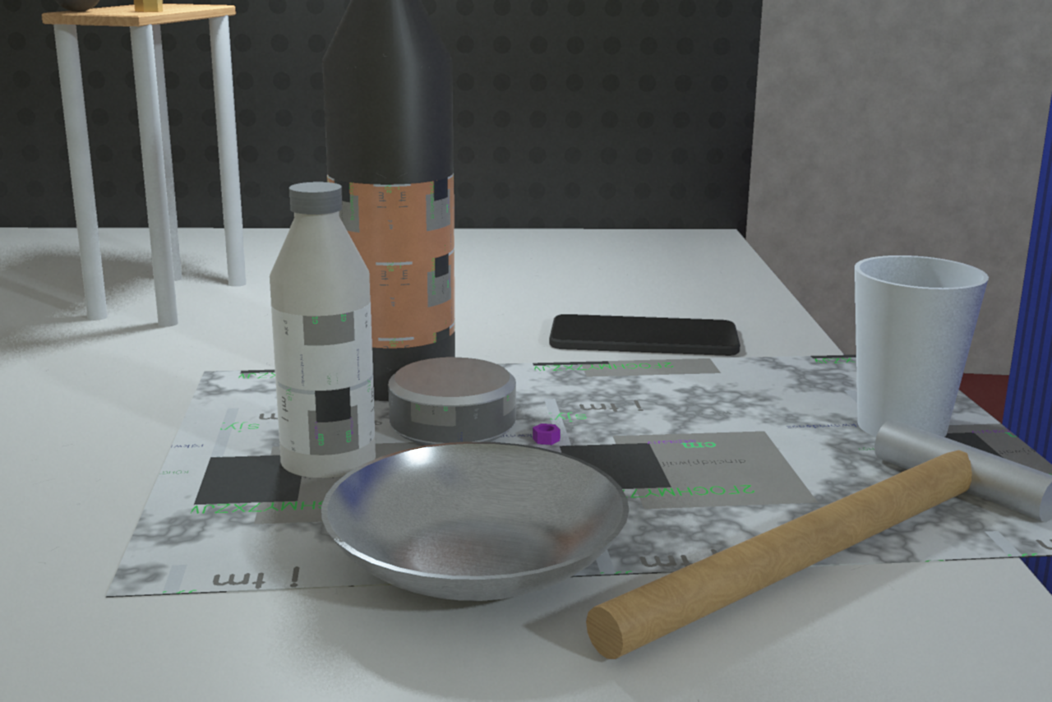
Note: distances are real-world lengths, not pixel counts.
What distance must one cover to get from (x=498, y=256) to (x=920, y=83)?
94.25 inches

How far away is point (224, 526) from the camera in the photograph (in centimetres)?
66.7

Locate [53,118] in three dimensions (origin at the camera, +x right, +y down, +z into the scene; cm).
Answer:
(-51.4, -25.3, 130.5)

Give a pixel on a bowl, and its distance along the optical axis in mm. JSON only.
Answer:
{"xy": [475, 518], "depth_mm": 671}

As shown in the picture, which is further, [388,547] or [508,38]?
[508,38]

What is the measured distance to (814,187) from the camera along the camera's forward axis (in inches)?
133.54

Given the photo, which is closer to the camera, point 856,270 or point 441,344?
point 856,270

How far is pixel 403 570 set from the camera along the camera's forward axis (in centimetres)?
55.5

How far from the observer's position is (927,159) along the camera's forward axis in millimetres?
3334

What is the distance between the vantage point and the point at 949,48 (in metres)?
3.233

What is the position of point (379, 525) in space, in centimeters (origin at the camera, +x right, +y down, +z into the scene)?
(-7.9, 9.4, 64.6)

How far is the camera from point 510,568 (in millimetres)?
618

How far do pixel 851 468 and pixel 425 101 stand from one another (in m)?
0.362

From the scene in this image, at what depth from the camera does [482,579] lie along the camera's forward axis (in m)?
0.548

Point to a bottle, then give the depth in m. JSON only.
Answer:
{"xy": [322, 340], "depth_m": 0.700}

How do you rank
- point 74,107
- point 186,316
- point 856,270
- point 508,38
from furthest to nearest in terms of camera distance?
1. point 508,38
2. point 186,316
3. point 74,107
4. point 856,270

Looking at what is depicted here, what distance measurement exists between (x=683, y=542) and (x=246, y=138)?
84.3 cm

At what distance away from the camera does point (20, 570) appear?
24.41 inches

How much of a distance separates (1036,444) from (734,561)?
94.0 centimetres
